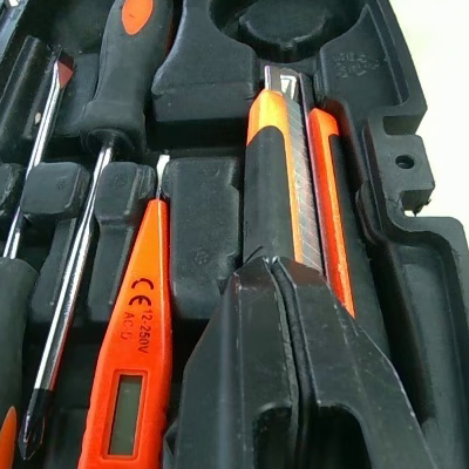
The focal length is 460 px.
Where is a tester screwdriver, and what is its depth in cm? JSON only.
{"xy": [126, 402], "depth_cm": 10.5}
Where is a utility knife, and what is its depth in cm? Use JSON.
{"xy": [286, 179], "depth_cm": 12.6}
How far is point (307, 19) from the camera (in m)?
0.176
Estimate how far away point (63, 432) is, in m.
0.111
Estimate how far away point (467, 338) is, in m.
0.100
